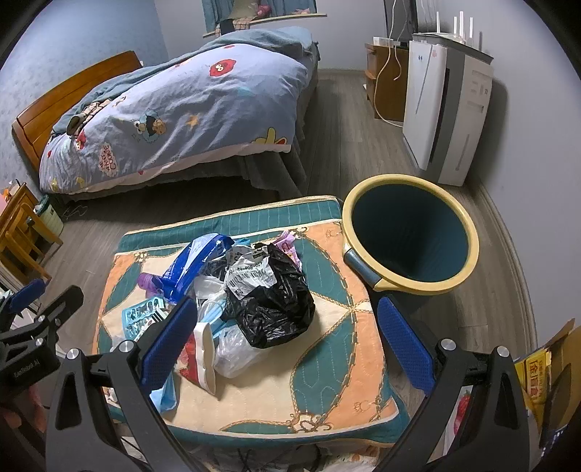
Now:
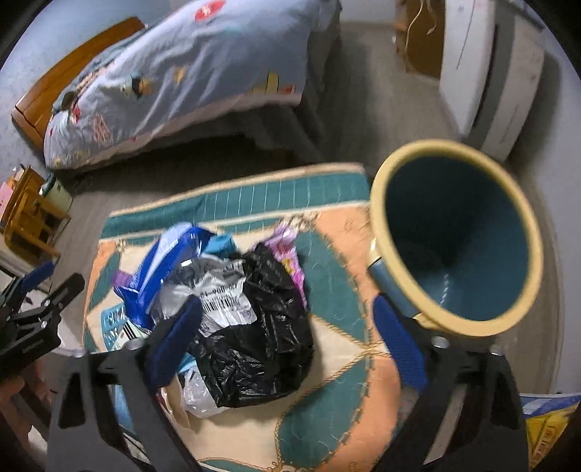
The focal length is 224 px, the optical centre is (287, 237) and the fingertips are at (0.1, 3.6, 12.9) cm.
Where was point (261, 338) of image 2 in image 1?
[280, 295]
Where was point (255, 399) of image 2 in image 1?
[279, 338]
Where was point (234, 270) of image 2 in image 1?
[262, 251]
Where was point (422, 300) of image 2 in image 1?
[383, 270]
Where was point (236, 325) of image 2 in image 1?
[263, 286]
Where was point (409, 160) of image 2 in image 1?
[371, 187]
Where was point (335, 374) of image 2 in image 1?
[330, 328]
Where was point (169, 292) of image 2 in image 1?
[200, 281]
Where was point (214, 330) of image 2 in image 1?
[246, 293]
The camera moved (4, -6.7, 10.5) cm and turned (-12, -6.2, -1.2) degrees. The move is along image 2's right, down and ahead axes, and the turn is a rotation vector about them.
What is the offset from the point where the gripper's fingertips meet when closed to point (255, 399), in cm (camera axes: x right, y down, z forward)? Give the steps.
In image 1: (279, 338)
Lens distortion: too large to triangulate
Depth by eye ~ 14.3 cm
Right of the camera ~ -2.6 cm
Down from the camera ~ 12.9 cm
Offset = (right, down, depth) - fingertips = (-2.6, 12.9, 14.3) - (0.1, 3.6, 12.9) = (-2.7, 9.3, 1.4) cm
Would the fingertips close on that exact spot? no
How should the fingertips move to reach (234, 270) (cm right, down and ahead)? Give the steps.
In image 1: (262, 251)
Lens distortion: small
With the camera's turn undone = (262, 251) rotated by (12, 6.2, 1.2) degrees = (287, 204)
Disparity in y = 204 - 270 = -66 px
Pixels from centre = 204 - 237 = -33 px
Depth = (focal length * move down - pixels from centre * move ahead) / disparity = (224 * (-6.7) - (-33) * 10.5) / (-66) = (-1500.8 - (-346.5)) / (-66) = -1154.3 / (-66) = 17.5 cm
Right of the camera = (x - centre x) * depth / focal length = (234 - 287) * 17.5 / 224 = -4.1 cm
Down from the camera = (y - centre y) * depth / focal length = (270 - 237) * 17.5 / 224 = 2.6 cm
Offset = (right, down, depth) - fingertips = (-4.1, 2.6, 17.5) - (0.1, 3.6, 12.9) = (-4.2, -1.0, 4.6) cm
Would the fingertips close on that exact spot? no
